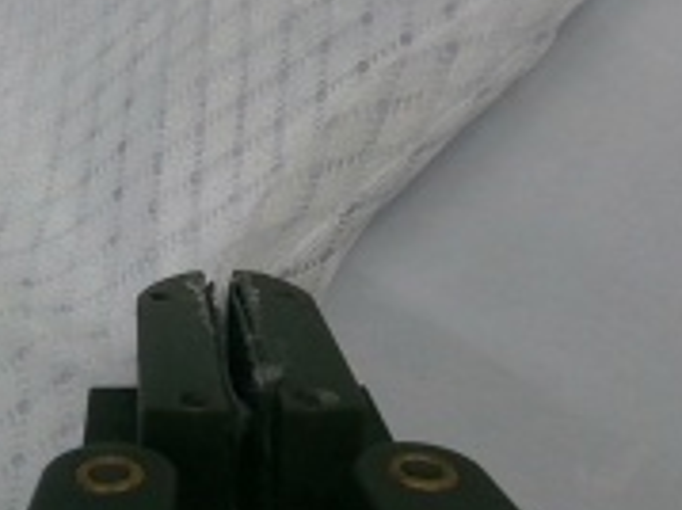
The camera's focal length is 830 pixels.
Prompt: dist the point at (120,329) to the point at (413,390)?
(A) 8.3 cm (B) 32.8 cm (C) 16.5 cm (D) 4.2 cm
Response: D

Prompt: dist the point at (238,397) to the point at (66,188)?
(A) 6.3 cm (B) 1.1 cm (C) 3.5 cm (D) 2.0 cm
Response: A

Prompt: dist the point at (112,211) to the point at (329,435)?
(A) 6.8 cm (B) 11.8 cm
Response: A

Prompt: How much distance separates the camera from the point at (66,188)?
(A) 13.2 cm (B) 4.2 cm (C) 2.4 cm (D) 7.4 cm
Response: A

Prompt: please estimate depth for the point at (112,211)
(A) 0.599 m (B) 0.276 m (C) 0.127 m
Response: C

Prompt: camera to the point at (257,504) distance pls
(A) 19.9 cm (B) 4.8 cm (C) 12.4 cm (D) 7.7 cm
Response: D

